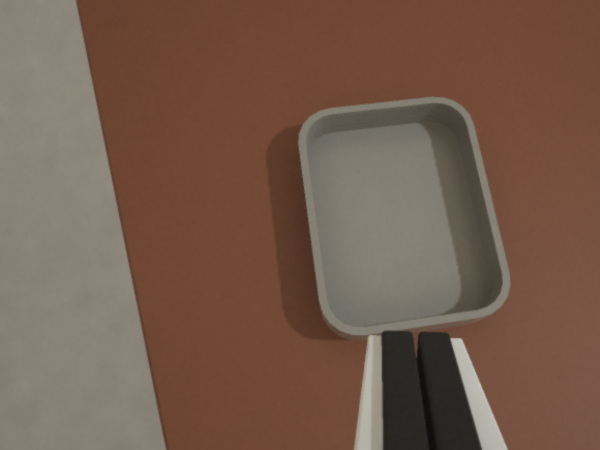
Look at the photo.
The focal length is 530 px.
Operator: distance left right from fingers to the point at column 321, row 283 (mm)?
Robot: left 36
Operator: to reach the point at column 184, row 133 do the jaws go right?
Robot: No
Operator: Which way is the point at column 177, row 99 from the gripper, left or right?
Robot: left
Operator: Measure the gap from the fingertips to the tray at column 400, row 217. (in mm)
Robot: 192
Operator: How should the TCP move vertically in its camera image, up or down, to point straight at the point at column 177, row 99?
Robot: up
